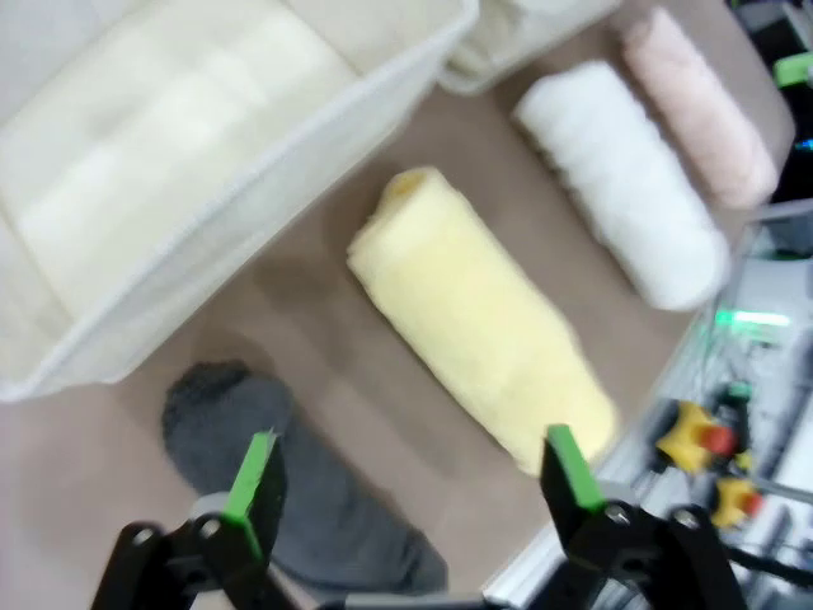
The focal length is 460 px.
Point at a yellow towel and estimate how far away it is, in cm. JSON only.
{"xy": [430, 266], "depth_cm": 25.2}
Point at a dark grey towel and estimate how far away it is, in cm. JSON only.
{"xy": [343, 545], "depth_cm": 22.9}
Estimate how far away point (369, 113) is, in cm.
19.6
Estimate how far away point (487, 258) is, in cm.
25.9
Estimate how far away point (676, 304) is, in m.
0.333
